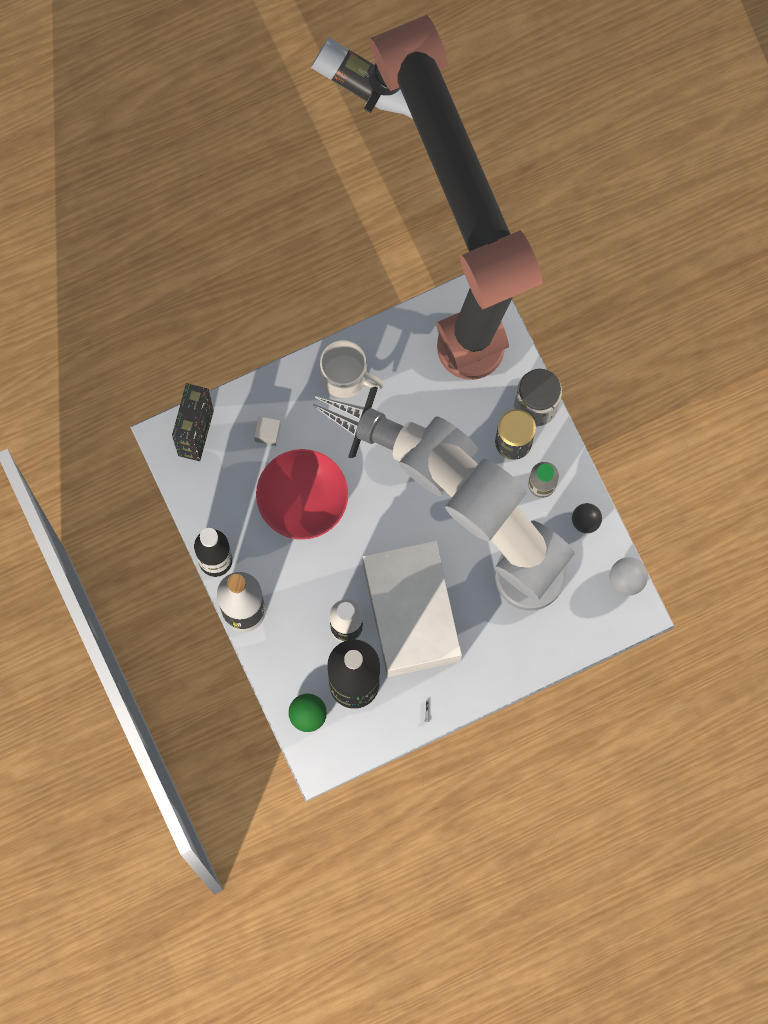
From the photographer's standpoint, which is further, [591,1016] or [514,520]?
[591,1016]

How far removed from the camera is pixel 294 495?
5237mm

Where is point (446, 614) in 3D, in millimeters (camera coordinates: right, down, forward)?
(108, 177, 5119)

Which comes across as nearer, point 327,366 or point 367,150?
point 327,366

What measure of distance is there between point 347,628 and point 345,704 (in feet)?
0.51

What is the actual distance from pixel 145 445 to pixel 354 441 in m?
0.40

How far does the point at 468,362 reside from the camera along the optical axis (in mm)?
5186

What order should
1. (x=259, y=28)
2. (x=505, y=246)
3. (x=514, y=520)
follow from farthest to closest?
(x=259, y=28), (x=514, y=520), (x=505, y=246)

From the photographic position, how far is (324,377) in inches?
204.38

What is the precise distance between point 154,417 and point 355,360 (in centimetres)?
37.2

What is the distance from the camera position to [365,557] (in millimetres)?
5137

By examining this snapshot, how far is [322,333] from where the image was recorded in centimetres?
622.9

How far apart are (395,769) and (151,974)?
644mm

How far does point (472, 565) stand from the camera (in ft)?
17.12

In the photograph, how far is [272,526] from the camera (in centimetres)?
519.0

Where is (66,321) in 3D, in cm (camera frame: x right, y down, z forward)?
(-66.8, -40.1, 623.1)

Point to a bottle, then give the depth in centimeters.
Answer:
(346, 620), 502.9 centimeters

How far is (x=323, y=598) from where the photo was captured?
5207 millimetres
